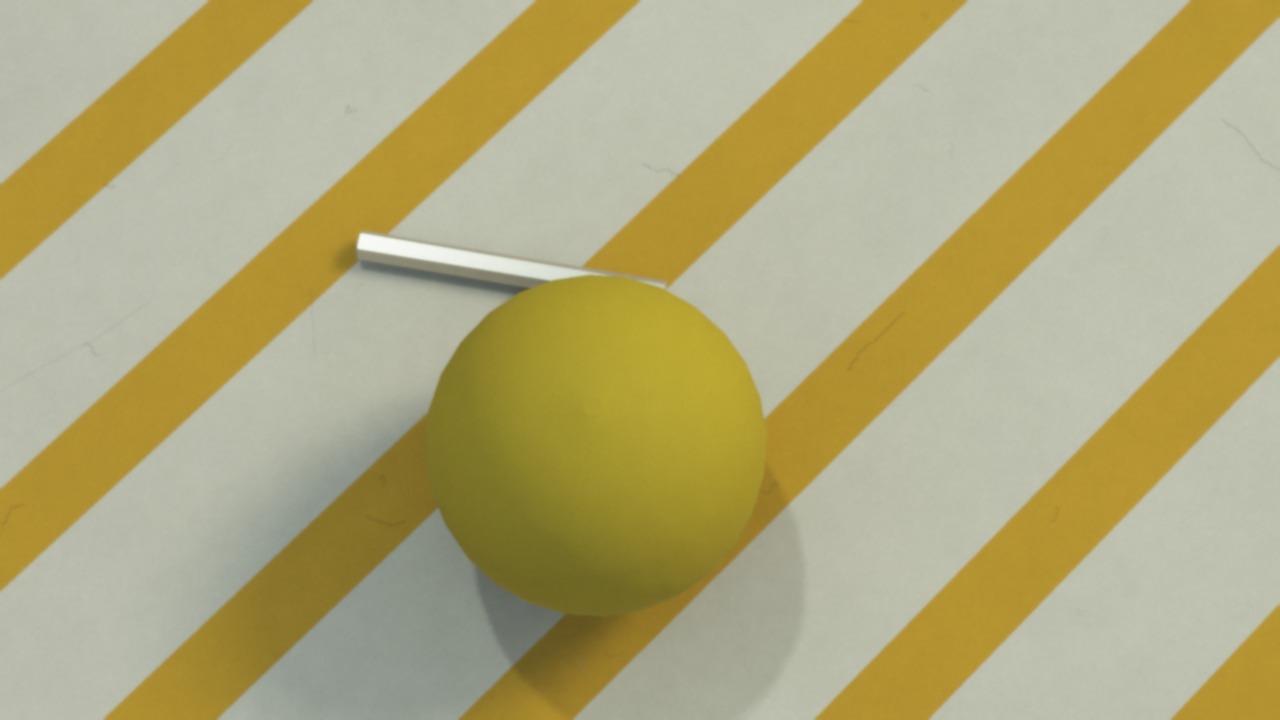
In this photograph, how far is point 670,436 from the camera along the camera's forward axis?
11.13 inches

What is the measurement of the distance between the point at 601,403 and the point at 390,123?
79 millimetres

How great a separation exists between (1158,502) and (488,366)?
104 mm

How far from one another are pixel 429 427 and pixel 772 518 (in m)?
0.06

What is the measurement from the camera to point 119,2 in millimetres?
345

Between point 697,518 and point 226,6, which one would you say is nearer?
point 697,518

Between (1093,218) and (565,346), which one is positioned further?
(1093,218)

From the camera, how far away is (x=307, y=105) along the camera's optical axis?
1.118 feet

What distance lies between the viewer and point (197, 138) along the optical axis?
340 millimetres

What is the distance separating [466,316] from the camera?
0.33 meters

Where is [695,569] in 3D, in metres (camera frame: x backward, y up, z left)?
(-0.294, -0.028, -0.007)

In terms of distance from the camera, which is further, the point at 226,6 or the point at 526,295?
the point at 226,6

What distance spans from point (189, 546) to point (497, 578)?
55 millimetres

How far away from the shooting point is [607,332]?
11.26 inches

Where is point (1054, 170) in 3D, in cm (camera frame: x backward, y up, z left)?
(-33.8, 2.9, -6.3)

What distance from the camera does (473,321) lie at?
1.090 feet

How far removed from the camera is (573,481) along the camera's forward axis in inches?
11.06

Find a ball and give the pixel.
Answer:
(596, 445)
